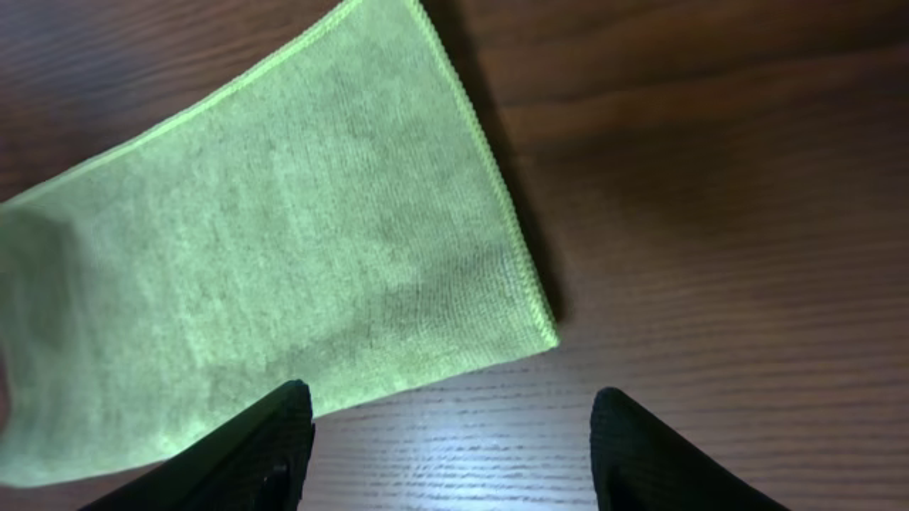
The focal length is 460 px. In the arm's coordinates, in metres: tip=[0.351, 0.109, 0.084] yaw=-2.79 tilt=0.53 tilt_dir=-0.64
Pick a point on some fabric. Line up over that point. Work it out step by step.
Fabric: at (279, 246)
Spot straight below the gripper: (514, 352)
Error right in the image ≈ -0.109 m
Error up in the image ≈ 0.039 m
Image right, in the arm's axes = (cos(yaw), sin(yaw)) = (cos(-2.79), sin(-2.79)) = (-0.939, -0.344)
Image up, in the arm's axes = (-sin(yaw), cos(yaw)) = (0.344, -0.939)
Move = error right × image right + error up × image up = -0.109 × (-0.939, -0.344) + 0.039 × (0.344, -0.939) = (0.116, 0.001) m
New position = tip + move = (0.351, 0.109) + (0.116, 0.001) = (0.467, 0.110) m
Length of the move = √(0.116² + 0.001²) = 0.116 m
Lined up already (within 0.02 m)? 0.116 ≥ 0.02, so no
